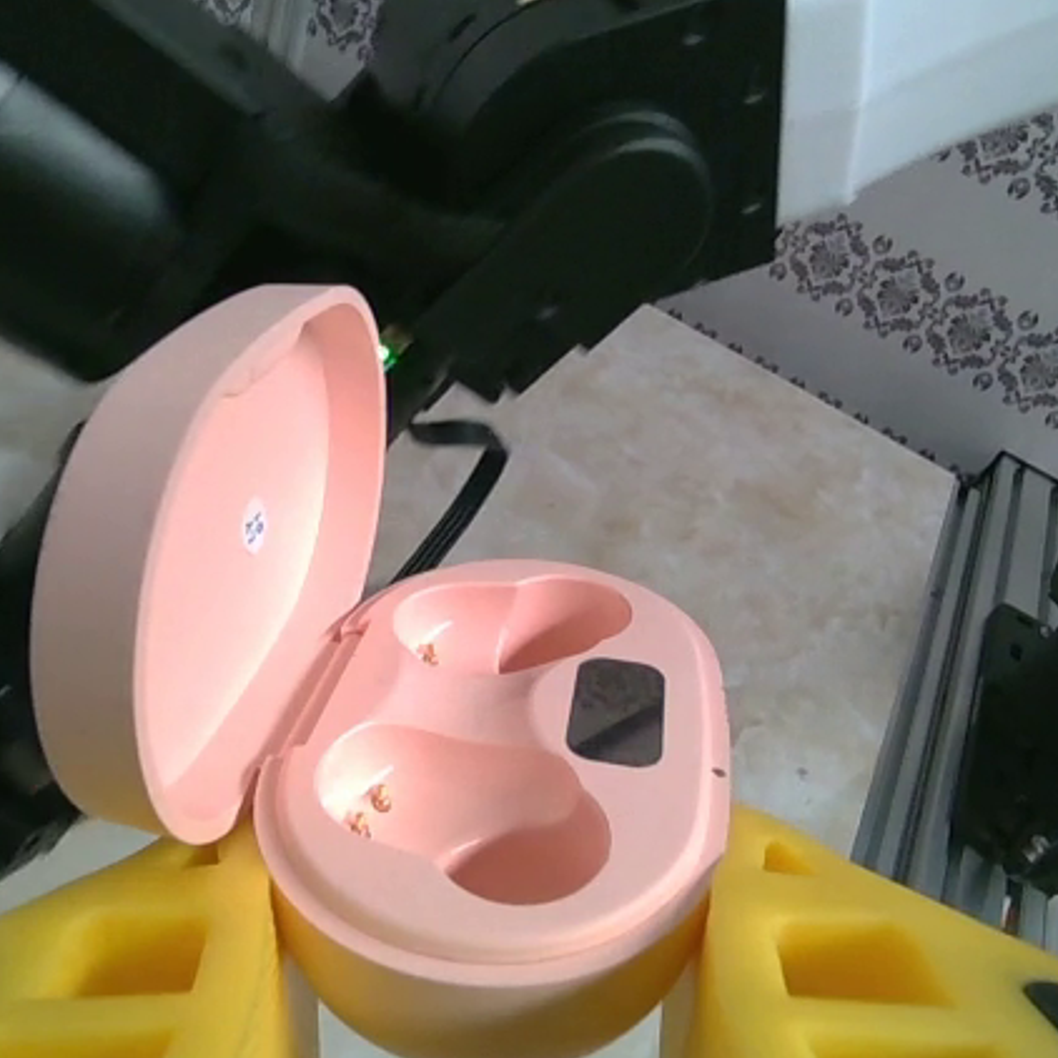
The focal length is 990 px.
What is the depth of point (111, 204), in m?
0.164
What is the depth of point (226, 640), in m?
0.092
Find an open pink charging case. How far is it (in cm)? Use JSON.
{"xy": [500, 780], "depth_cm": 8.6}
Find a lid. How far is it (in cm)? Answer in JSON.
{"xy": [211, 542], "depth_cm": 8.9}
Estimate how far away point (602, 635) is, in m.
0.110
